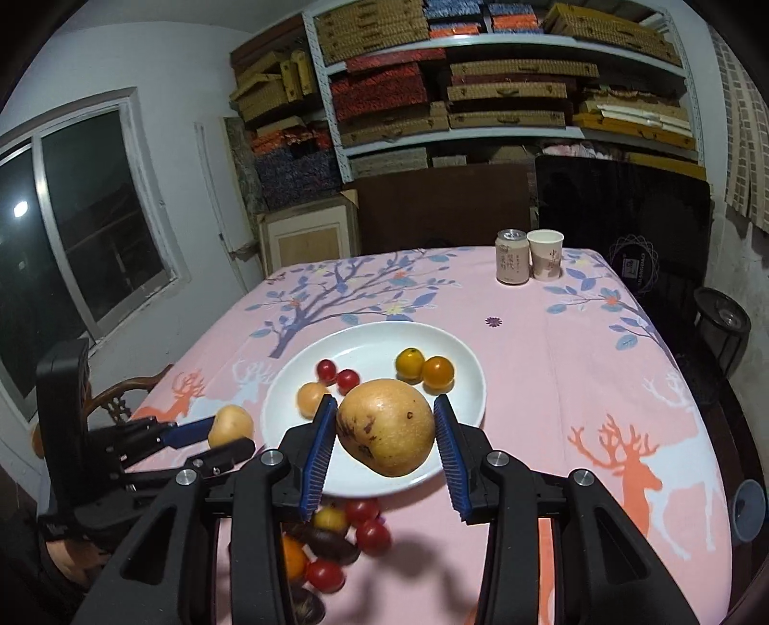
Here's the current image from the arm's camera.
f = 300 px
Q1. If I want to set a napkin beside the brown-speckled yellow pear on the side away from the paper cup, which side of the brown-speckled yellow pear is that in the image, right or left?
A: right B: left
A1. B

Q2. Swiping on a touchscreen showing this image from the brown-speckled yellow pear straight over to the paper cup, would the swipe go right or left?
A: right B: left
A2. A

Q3. Would a camera move just long enough to touch the paper cup be too short to touch the brown-speckled yellow pear?
A: no B: yes
A3. A

Q4. With equal real widths, which would appear wider in the image: the brown-speckled yellow pear or the paper cup?
A: the brown-speckled yellow pear B: the paper cup
A4. A

